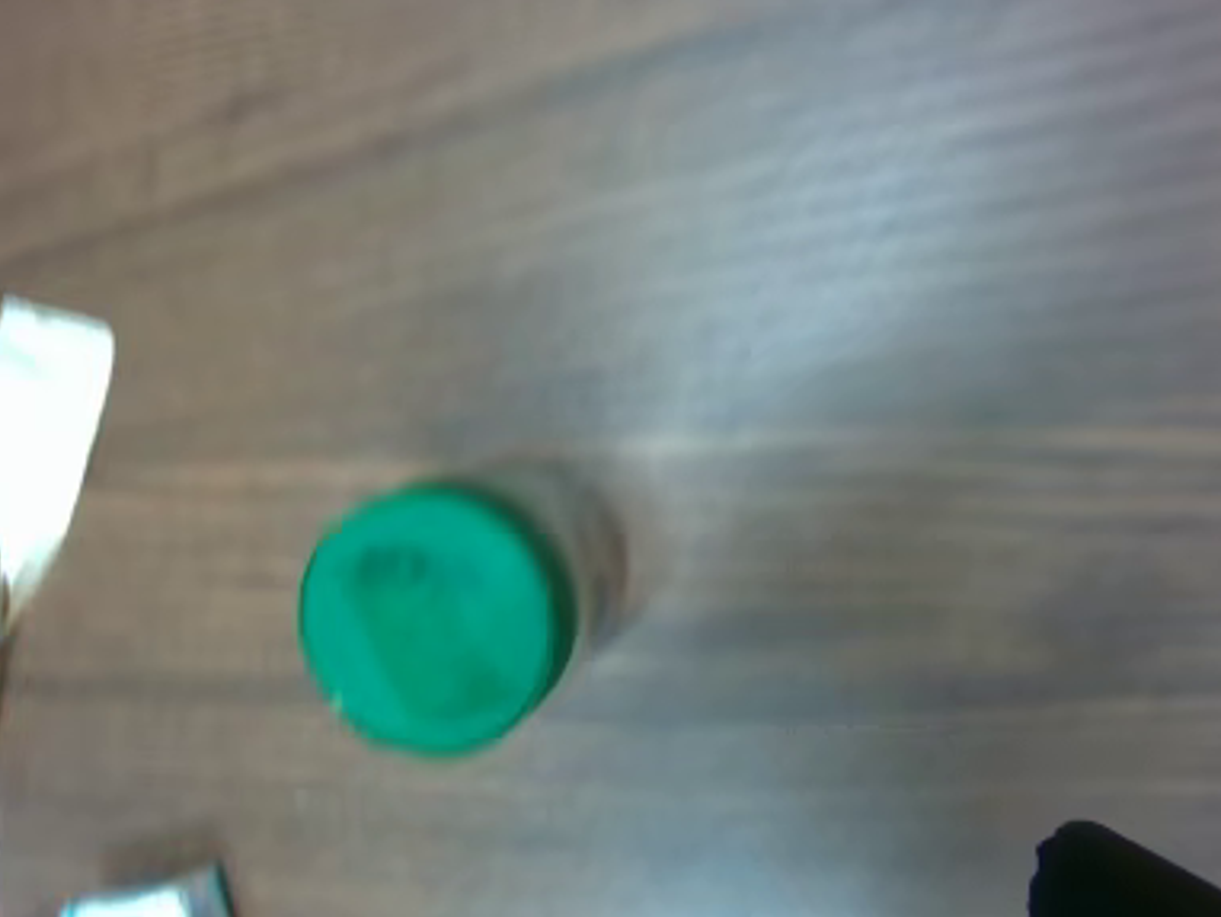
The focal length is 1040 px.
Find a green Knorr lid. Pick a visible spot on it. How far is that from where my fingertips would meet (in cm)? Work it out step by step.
Where the fingertips would meet: pixel (535, 870), depth: about 9.5 cm
Green Knorr lid: pixel (436, 602), depth: about 24.4 cm
Ahead = object depth - fingertip depth = 24.4 - 9.5 = 14.9 cm
Right of the fingertips: about -2.4 cm
Down from the fingertips: about -0.9 cm
Total distance = sqrt(ahead^2 + right^2 + down^2) = sqrt(14.9^2 + (-2.4)^2 + (-0.9)^2) = 15.1 cm
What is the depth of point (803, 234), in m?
0.29
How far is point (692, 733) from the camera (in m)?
0.32
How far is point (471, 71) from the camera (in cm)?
31.5
